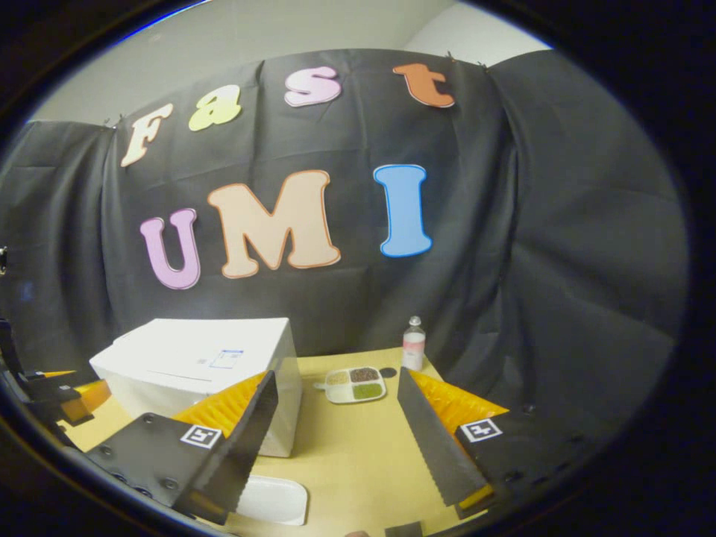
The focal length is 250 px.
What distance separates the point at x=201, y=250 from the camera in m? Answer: Approx. 0.648 m.
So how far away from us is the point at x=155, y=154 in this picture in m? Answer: Approx. 0.553 m.
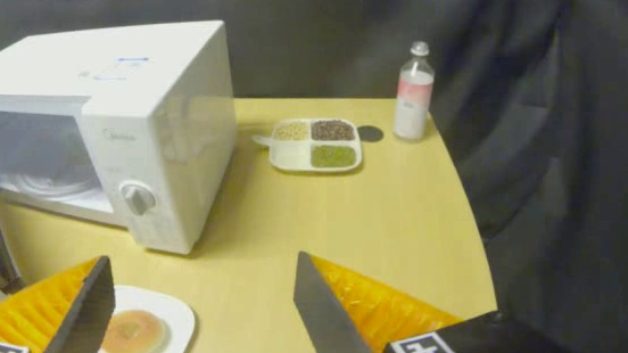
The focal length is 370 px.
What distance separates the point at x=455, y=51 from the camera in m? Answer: Approx. 0.691 m.
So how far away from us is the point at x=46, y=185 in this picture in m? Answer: Approx. 0.484 m.
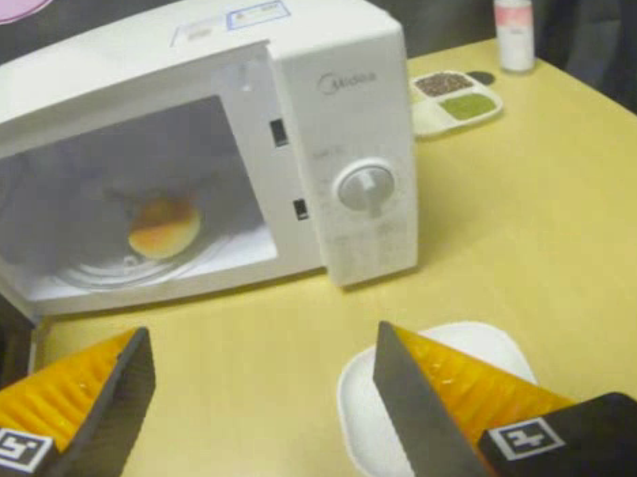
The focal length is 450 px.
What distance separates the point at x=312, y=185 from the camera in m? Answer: Approx. 0.306 m.
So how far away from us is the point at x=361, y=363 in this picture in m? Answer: Approx. 0.348 m.
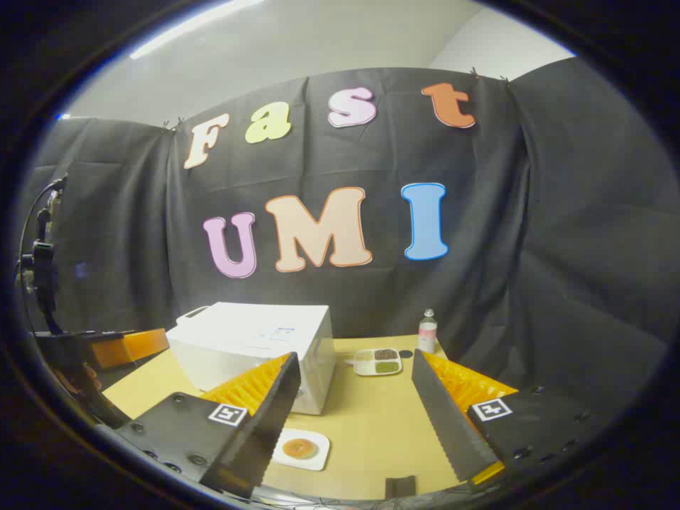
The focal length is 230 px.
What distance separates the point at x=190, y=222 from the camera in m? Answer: Approx. 0.928 m.
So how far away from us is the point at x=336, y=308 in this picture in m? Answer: Approx. 0.859 m.
